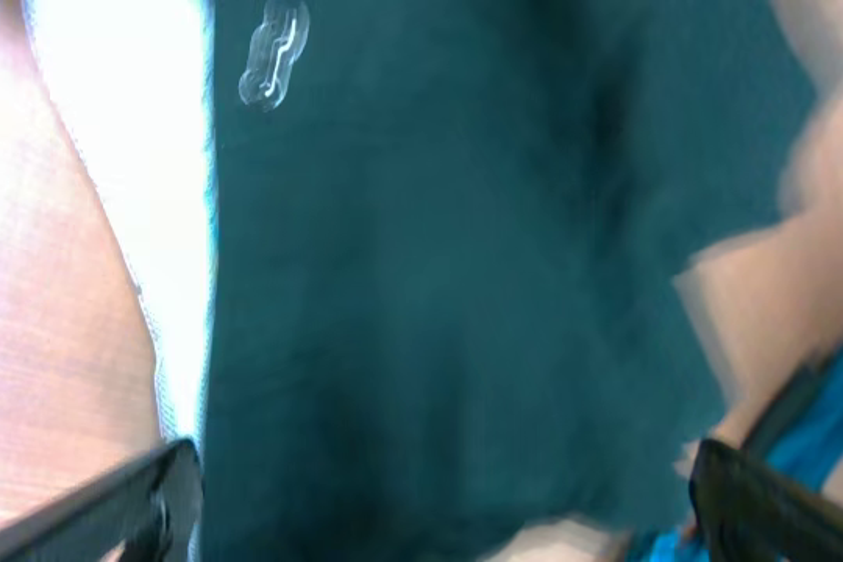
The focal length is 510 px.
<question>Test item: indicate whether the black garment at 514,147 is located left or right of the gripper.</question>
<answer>right</answer>
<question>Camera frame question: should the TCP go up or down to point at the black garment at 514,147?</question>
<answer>up</answer>
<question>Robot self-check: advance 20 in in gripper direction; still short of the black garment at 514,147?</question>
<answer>No</answer>
